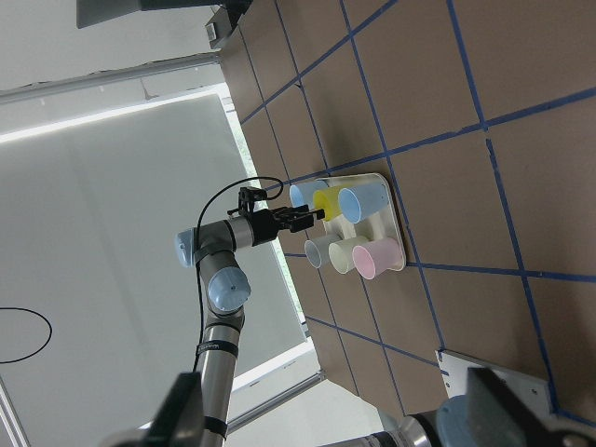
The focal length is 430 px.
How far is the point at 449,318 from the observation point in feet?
2.84

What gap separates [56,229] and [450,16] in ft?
7.29

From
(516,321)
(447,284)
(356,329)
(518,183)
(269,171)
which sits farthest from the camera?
(269,171)

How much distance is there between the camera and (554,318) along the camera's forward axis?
65.2cm

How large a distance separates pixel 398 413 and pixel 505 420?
118.7 centimetres

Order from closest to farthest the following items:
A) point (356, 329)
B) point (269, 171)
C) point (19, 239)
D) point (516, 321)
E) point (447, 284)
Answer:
point (516, 321), point (447, 284), point (356, 329), point (269, 171), point (19, 239)

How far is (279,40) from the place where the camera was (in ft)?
3.53

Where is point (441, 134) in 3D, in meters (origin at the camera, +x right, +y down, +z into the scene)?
(0.237, -0.149, 0.723)

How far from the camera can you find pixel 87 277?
230.2 cm

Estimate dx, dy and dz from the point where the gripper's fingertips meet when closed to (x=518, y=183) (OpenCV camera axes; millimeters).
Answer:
(305, -115, 468)

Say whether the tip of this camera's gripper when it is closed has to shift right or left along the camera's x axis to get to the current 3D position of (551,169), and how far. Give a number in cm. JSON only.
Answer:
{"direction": "right", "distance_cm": 32.5}

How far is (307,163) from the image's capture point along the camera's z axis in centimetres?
116.0

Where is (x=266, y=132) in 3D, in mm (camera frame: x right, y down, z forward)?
(-101, -277, 1320)

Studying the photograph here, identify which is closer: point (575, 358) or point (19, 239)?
point (575, 358)

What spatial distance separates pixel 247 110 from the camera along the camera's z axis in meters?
1.39

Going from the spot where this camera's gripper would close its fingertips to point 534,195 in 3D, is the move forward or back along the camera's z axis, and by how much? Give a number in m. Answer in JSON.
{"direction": "forward", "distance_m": 0.452}

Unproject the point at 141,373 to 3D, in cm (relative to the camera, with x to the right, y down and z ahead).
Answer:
(-88.2, 83.5, 240.3)

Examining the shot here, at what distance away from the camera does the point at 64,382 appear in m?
2.25

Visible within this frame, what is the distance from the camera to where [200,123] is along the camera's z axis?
2.58m

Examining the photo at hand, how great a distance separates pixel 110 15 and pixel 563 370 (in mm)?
1303

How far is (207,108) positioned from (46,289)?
1.32 m

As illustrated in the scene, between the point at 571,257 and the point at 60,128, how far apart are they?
239.1 centimetres

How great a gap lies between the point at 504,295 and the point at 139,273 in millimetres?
2098

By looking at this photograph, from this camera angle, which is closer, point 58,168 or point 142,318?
point 58,168

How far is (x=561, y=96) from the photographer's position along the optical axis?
535 mm

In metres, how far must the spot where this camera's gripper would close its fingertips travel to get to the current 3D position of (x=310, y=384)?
1.52

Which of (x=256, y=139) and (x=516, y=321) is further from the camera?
(x=256, y=139)
